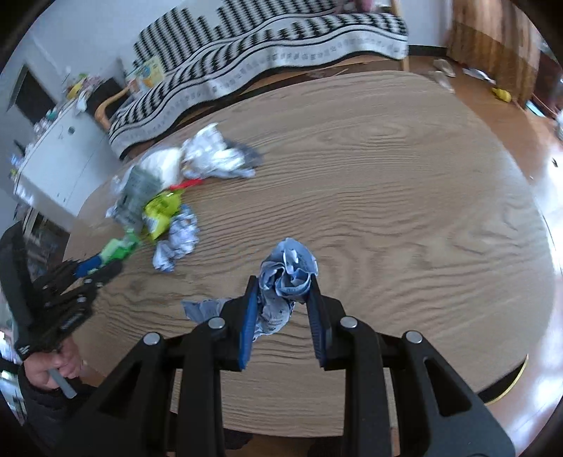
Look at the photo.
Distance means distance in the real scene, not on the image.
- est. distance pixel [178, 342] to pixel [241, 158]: 23.7 centimetres.
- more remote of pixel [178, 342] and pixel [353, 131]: Pixel [353, 131].
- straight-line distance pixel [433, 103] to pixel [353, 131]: 16.6 centimetres.
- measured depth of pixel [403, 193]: 19.6 centimetres.
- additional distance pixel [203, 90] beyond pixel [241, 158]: 47.8 centimetres.
